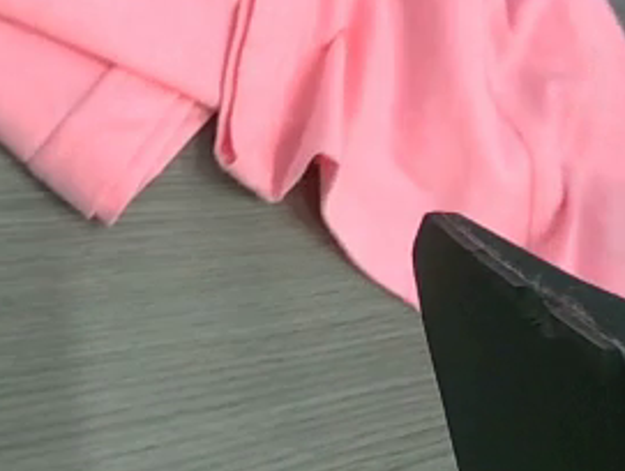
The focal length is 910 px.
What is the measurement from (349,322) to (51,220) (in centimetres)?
10.7

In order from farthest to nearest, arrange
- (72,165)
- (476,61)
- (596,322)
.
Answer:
(476,61)
(72,165)
(596,322)

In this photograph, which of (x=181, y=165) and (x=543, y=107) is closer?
(x=181, y=165)

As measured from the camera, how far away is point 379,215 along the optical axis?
1.070ft

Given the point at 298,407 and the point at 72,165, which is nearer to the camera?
the point at 72,165

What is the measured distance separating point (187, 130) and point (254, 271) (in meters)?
0.050

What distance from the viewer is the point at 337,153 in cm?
30.7

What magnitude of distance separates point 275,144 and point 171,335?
0.074 metres

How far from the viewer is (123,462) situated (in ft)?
0.826

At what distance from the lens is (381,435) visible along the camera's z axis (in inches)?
12.04

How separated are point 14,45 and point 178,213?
0.236 feet

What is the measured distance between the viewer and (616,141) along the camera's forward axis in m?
0.407

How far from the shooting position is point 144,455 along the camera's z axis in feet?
0.839

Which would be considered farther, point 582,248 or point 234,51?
point 582,248

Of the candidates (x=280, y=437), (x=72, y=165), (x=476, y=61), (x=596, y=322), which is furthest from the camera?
(x=476, y=61)

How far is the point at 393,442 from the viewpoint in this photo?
0.308m

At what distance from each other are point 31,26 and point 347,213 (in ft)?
0.405

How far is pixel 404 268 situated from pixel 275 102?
0.074m

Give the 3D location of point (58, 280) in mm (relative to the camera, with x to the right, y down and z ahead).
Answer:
(-72, 13, 253)

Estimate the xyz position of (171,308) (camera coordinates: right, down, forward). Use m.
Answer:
(-0.042, 0.021, 0.272)

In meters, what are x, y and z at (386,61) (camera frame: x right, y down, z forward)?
(0.027, -0.064, 0.335)

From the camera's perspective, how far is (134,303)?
0.265 m

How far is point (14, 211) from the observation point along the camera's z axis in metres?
0.250
